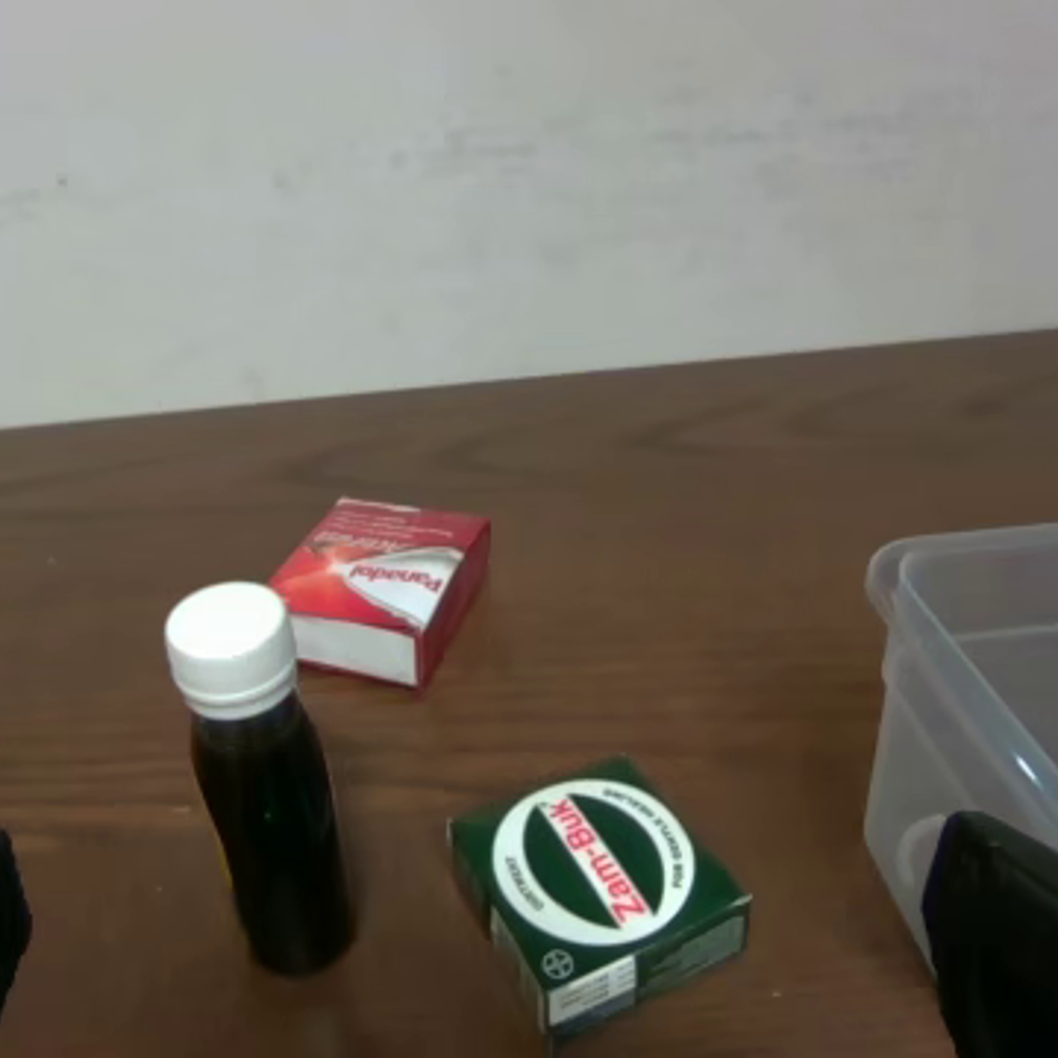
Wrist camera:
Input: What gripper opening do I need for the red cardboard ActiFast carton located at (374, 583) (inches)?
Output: 3.0 inches.
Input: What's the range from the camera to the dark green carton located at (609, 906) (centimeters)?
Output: 25.0 centimeters.
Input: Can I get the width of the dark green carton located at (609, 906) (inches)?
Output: 2.4 inches.
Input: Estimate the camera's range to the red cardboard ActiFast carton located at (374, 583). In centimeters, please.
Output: 37.2 centimeters.
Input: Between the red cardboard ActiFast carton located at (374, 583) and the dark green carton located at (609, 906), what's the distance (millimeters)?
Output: 161 millimeters.
